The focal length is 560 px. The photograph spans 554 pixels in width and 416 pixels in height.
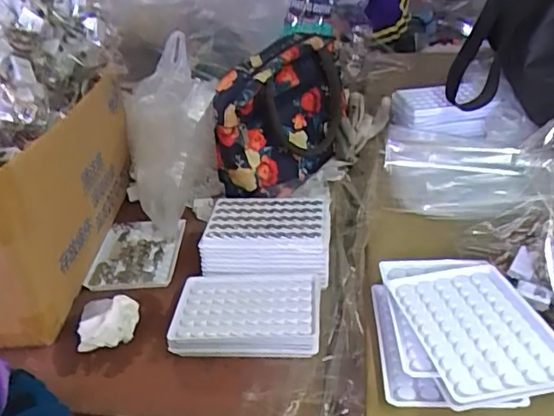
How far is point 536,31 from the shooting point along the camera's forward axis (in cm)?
62.5

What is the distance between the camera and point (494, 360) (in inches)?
14.97

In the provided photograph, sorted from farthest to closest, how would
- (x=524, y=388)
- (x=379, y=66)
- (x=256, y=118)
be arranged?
(x=379, y=66)
(x=256, y=118)
(x=524, y=388)

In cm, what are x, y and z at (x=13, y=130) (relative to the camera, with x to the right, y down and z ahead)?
(-24.8, -7.2, 52.6)

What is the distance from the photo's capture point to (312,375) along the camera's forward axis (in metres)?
0.463

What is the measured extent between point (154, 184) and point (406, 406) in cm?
38.3

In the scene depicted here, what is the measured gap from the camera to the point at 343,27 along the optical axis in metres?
1.382

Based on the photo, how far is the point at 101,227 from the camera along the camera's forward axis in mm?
650

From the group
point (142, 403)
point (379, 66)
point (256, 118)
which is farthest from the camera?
point (379, 66)

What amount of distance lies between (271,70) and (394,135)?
16.7cm

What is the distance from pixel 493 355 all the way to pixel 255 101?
384 mm

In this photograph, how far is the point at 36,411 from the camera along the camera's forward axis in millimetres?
355

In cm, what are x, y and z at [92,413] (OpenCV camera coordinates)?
(-14.8, 16.6, 45.1)

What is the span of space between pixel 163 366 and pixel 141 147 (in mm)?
270

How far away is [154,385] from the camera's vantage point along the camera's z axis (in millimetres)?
467

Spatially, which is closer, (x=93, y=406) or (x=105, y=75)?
(x=93, y=406)

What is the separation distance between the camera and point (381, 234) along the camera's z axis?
0.545m

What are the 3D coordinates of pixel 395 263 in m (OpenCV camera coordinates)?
(0.101, 0.048, 0.479)

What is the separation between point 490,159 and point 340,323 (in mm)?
277

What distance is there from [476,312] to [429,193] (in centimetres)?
23.0

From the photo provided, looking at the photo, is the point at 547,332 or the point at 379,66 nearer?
the point at 547,332

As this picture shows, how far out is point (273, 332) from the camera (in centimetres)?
47.7
